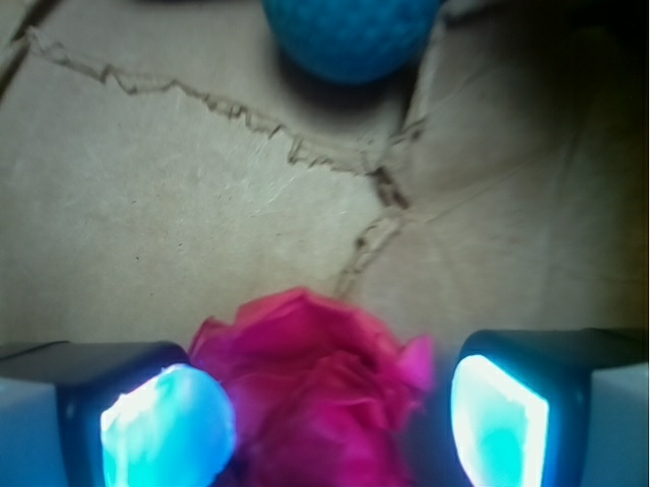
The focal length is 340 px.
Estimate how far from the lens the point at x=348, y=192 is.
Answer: It's 8.7 centimeters away.
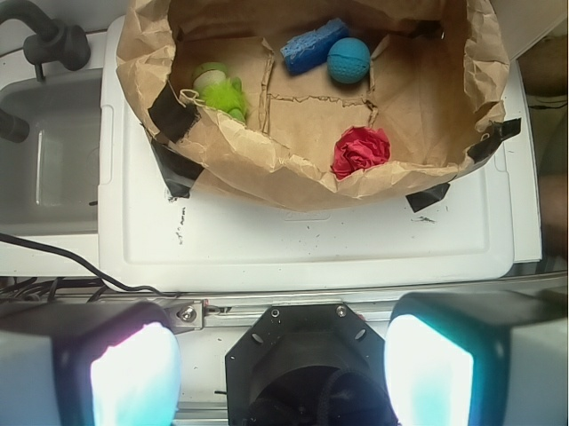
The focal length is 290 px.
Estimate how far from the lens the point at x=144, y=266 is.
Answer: It's 28.4 centimeters away.
